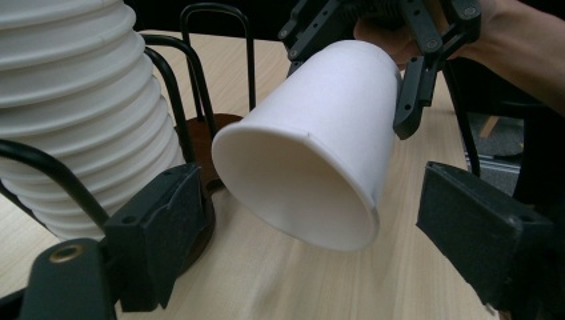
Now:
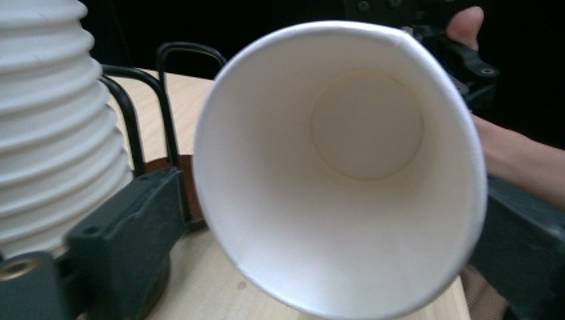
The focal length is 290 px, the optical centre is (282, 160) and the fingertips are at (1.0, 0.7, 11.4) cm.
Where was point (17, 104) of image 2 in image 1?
[91, 80]
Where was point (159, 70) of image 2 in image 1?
[183, 31]
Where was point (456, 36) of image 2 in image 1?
out of view
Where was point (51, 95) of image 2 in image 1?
[113, 70]
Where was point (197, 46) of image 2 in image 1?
[218, 5]
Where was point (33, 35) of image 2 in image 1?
[95, 18]
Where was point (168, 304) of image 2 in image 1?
[218, 243]
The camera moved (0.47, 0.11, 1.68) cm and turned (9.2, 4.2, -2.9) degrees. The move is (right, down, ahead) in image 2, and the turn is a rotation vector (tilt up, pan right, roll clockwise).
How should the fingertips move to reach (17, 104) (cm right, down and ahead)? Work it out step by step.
Match in image 1: (91, 80)
Lens distortion: small
Corrected for the turn = (91, 80) rotated by (-9.2, -4.2, 2.9) degrees = (70, 115)
Shift in x = 70 - 17 = 53 px
Pixels from centre = 70 - 282 = -212 px
Depth = (focal length · move right - pixels from centre · move ahead) / shift = (290 · 0.47 - (-212) · 1.68) / 53 = (136.3 - (-356.16)) / 53 = 492.46 / 53 = 9.3 cm
Right of the camera = (x - centre x) · depth / focal length = (17 - 282) · 9.3 / 290 = -8.5 cm
Down from the camera = (y - centre y) · depth / focal length = (104 - 160) · 9.3 / 290 = -1.8 cm
From the fingertips = (right, down, depth) - fingertips = (-8.5, -1.8, 9.3) - (1.0, 0.7, 11.4) = (-9.5, -2.5, -2.1) cm
Between the fingers? no
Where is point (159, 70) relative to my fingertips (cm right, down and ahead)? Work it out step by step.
Match in image 1: (183, 31)
Lens distortion: small, but the parallax is too slight for a reliable depth
Depth ≈ 24.7 cm
Right of the camera = (x - centre x) · depth / focal length = (159 - 282) · 24.7 / 290 = -10.5 cm
Down from the camera = (y - centre y) · depth / focal length = (70 - 160) · 24.7 / 290 = -7.7 cm
From the fingertips = (right, down, depth) - fingertips = (-10.5, -7.7, 24.7) - (1.0, 0.7, 11.4) = (-11.5, -8.4, 13.3) cm
Between the fingers? no
